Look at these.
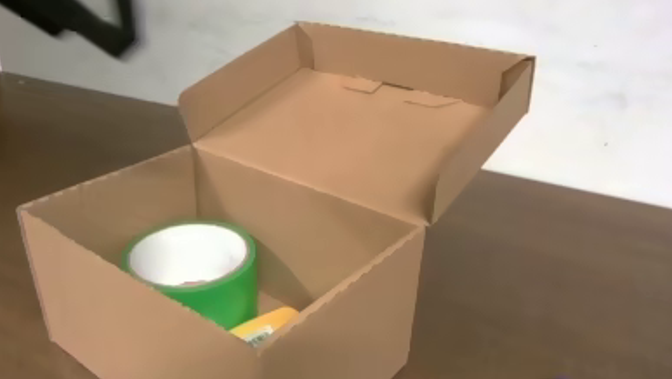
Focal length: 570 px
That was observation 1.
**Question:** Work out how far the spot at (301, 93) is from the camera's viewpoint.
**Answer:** 451 mm

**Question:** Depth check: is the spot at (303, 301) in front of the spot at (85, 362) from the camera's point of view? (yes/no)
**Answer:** no

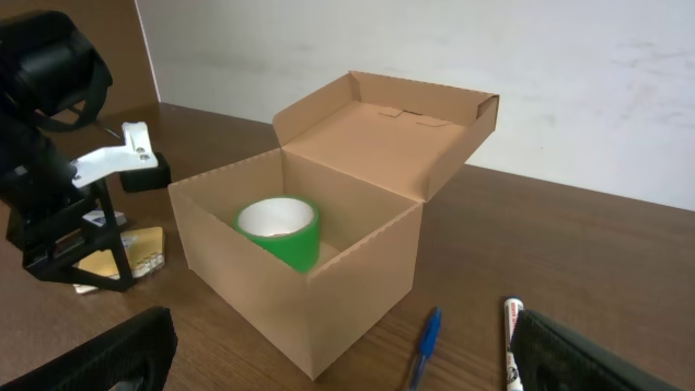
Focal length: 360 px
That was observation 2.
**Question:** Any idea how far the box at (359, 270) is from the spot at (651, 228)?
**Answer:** 421 mm

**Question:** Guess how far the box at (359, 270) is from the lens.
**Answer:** 261 mm

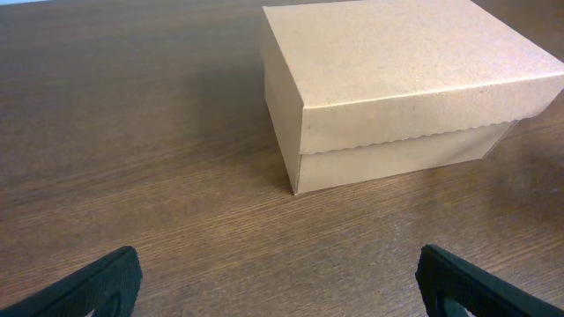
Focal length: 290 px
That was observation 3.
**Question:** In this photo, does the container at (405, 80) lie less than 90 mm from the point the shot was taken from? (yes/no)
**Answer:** no

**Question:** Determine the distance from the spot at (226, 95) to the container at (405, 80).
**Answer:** 203 mm

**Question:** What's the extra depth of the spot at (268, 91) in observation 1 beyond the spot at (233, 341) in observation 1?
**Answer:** 234 mm

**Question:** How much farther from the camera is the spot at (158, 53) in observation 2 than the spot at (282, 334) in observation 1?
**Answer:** 680 mm

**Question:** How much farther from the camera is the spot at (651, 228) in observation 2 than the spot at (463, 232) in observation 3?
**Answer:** 219 mm

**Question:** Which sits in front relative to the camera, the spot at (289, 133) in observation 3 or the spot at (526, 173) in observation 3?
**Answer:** the spot at (289, 133) in observation 3

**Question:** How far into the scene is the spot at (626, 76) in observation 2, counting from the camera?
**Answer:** 459 mm

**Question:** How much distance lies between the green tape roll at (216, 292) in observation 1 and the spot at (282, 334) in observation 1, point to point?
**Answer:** 122 mm

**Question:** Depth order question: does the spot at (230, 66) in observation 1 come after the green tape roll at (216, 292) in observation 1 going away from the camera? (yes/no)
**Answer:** yes

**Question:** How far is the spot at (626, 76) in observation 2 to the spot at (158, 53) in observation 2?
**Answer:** 985 mm

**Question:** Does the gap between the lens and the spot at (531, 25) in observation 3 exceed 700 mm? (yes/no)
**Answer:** no

